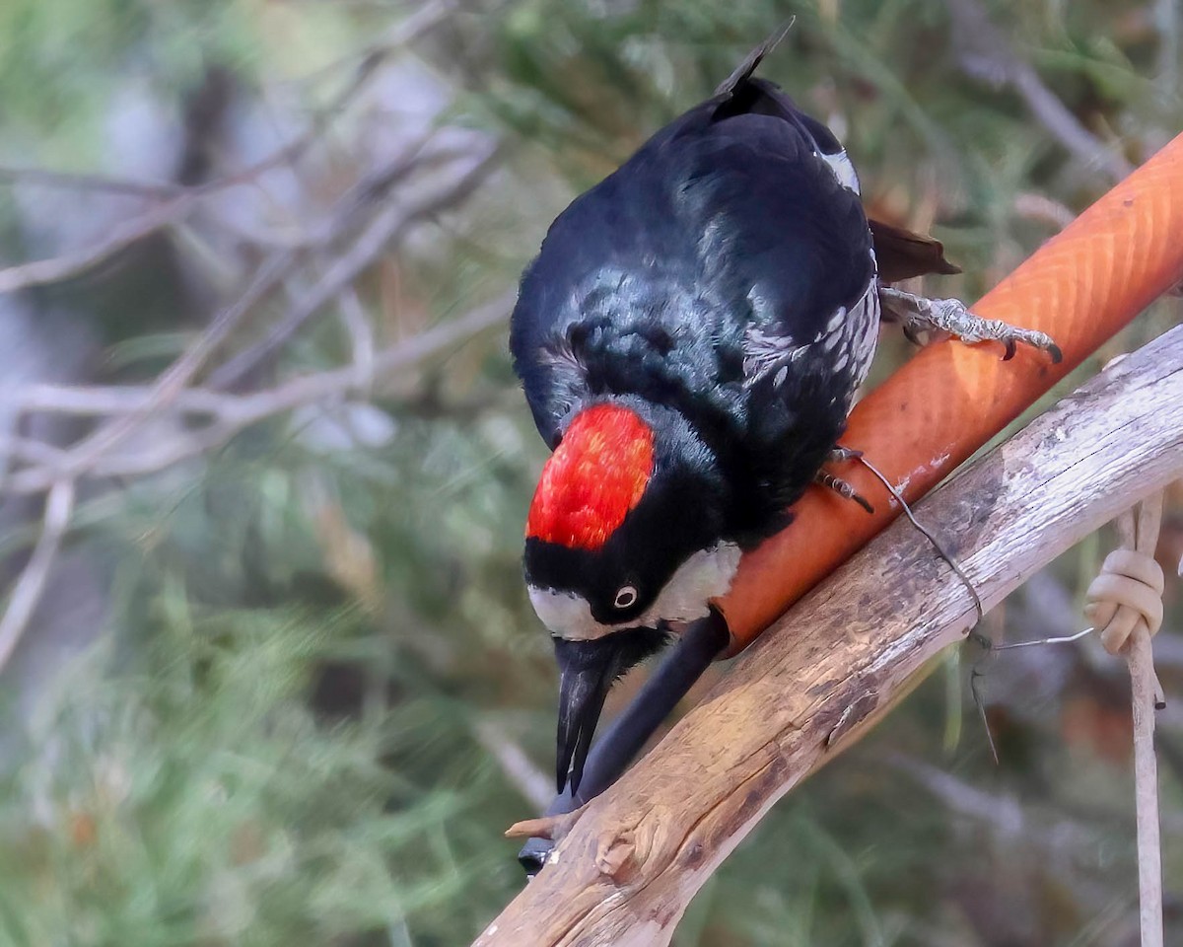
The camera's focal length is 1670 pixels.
- Which one's nearer, point (x=970, y=48) or the acorn woodpecker at (x=693, y=373)?
- the acorn woodpecker at (x=693, y=373)
- Determine the additional camera distance of point (x=304, y=645) over point (x=982, y=418). Say it as you would aloud.
- eleven centimetres
- how far away is the acorn woodpecker at (x=693, y=373) from point (x=982, y=418)
Say it as you would aloud.
- six centimetres
- Can you tell if point (x=1012, y=316) is more than 10 centimetres away from the camera? Answer yes or no.
- yes
- Could you tell me how far apart point (x=970, y=48) and point (x=304, y=645) really are? Say it as you would aloud.
- twenty-five centimetres
